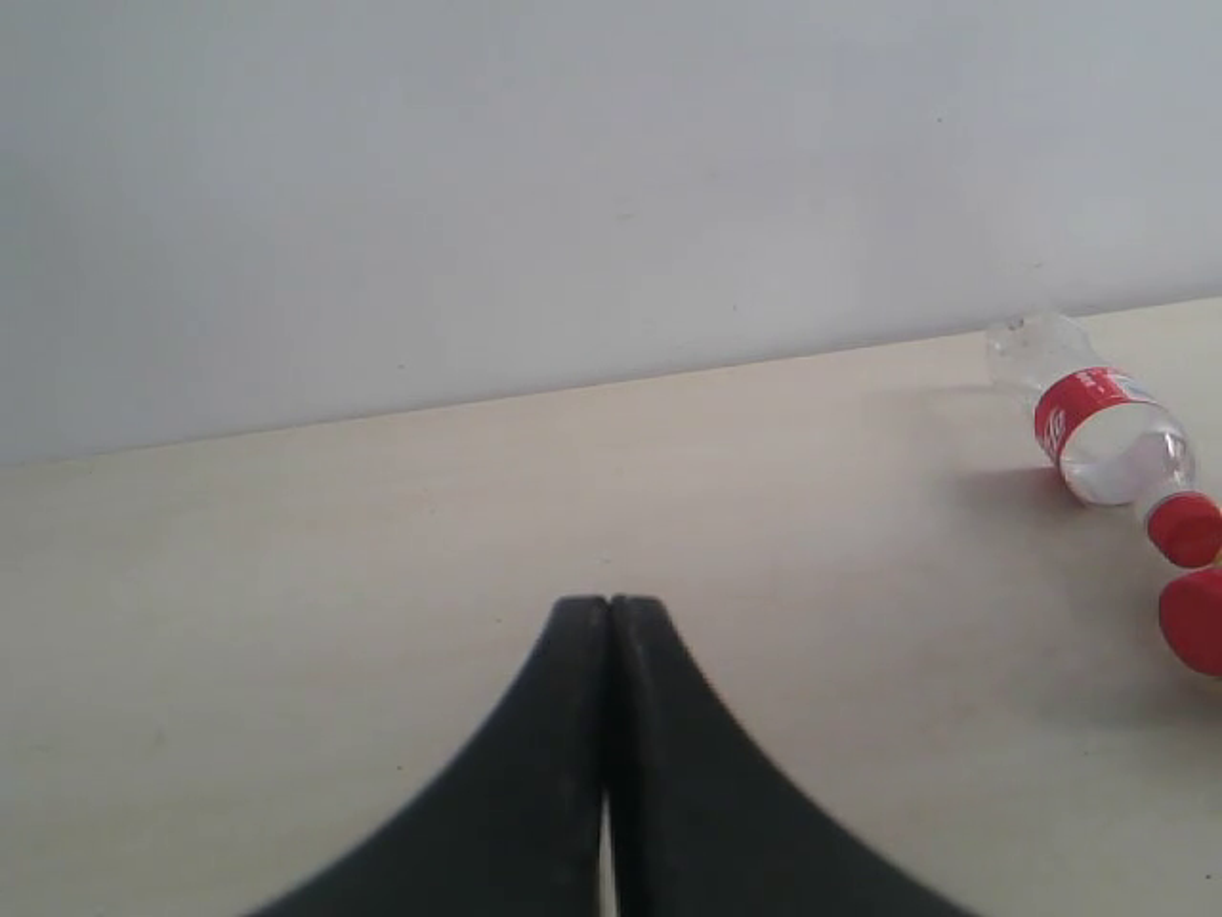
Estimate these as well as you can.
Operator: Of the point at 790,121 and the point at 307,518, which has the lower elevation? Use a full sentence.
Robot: The one that's lower is the point at 307,518.
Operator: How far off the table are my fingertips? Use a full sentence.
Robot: To bring its tips level with the table, the hand must descend 209 mm.
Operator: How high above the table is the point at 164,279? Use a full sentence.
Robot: Measured up from the table, the point at 164,279 is at 117 mm.
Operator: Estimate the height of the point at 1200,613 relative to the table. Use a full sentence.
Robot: The point at 1200,613 is 37 mm above the table.
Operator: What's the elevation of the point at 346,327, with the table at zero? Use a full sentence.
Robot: Measured up from the table, the point at 346,327 is at 67 mm.
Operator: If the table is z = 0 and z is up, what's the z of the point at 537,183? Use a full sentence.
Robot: Relative to the table, the height of the point at 537,183 is 153 mm.
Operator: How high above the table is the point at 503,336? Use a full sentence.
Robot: Relative to the table, the height of the point at 503,336 is 44 mm.
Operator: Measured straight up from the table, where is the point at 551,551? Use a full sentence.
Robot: The point at 551,551 is 0 mm above the table.
